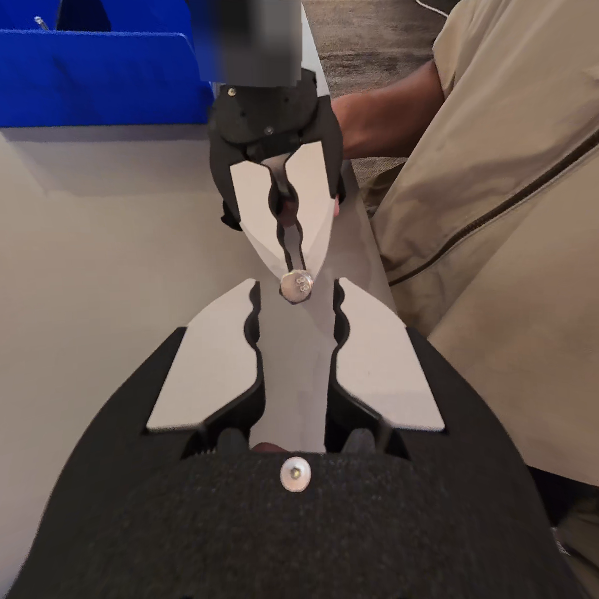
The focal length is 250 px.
A string stretched from the point at [423, 95] to the point at [66, 188] would measure eighteen inches.
Looking at the point at [79, 109] and the point at [536, 89], what sits nearer the lens is the point at [536, 89].
The actual distance between the point at [536, 89] and the point at [185, 269] is close to thirteen inches.
The distance between the camera and the point at [423, 95] comes out to twelve inches.
Measured from the camera, the point at [185, 269] is eleven inches away.
A string stretched from the point at [442, 430] to the point at [85, 125] would measure nineteen inches.
The scene depth at the point at [66, 188] is twelve inches.
